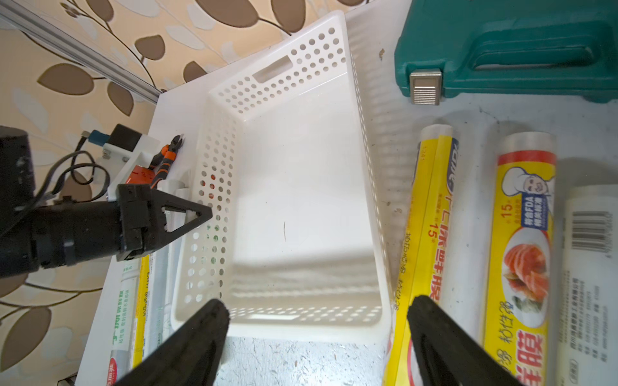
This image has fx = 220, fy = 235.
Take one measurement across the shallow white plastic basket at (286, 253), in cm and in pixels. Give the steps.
Real size: about 35.5 cm
Opposite edges: (280, 338), (292, 36)
Size in the image = sqrt((292 - 280)^2 + (338 - 36)^2) = 302 px
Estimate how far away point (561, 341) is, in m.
0.157
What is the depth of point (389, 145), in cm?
27.5
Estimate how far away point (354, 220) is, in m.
0.269
